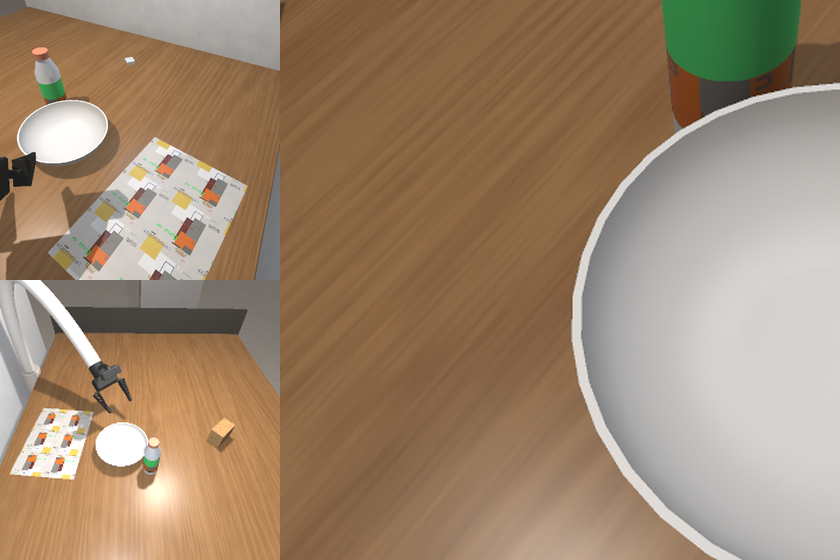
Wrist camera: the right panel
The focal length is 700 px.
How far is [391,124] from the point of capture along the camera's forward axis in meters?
0.349

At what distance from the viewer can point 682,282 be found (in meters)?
0.258

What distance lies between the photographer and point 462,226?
1.012 feet

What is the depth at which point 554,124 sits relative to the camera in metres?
0.328

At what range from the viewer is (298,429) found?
275mm

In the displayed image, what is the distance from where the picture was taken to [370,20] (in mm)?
391
